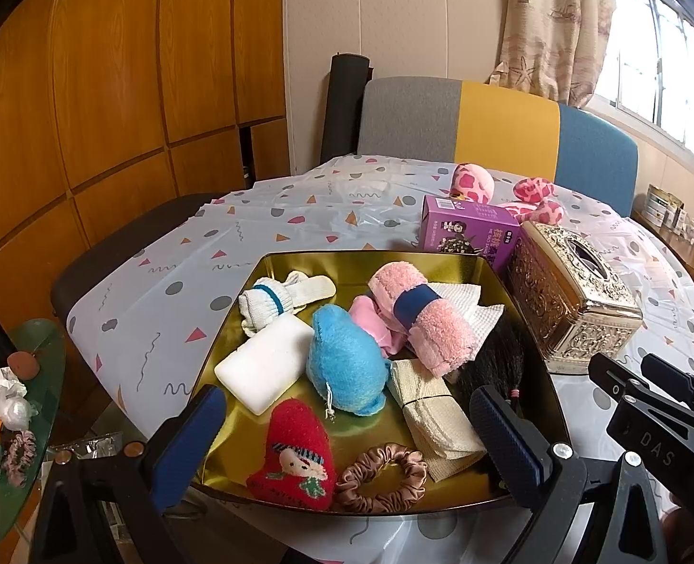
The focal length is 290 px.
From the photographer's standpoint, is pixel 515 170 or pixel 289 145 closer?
pixel 515 170

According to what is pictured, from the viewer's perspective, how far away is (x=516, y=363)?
207mm

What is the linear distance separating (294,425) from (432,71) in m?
1.358

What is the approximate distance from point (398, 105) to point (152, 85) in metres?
0.874

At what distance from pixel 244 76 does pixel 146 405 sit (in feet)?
4.274

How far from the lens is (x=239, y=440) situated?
20.6 cm

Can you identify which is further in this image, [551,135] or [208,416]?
[551,135]

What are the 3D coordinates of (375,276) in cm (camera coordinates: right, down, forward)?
(2.8, -0.5, 28.9)

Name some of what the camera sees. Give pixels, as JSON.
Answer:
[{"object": "gold tray", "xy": [374, 261]}]

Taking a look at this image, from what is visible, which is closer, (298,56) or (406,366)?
(406,366)

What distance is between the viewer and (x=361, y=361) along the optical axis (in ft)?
0.659

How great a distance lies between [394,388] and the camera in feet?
0.741

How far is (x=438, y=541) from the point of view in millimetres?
137

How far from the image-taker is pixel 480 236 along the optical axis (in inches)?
12.55

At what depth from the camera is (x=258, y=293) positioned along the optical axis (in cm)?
27.7

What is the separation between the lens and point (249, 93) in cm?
105.8

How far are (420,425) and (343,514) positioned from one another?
0.296 feet

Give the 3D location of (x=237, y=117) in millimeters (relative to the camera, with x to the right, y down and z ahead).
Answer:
(-463, -711, 1046)
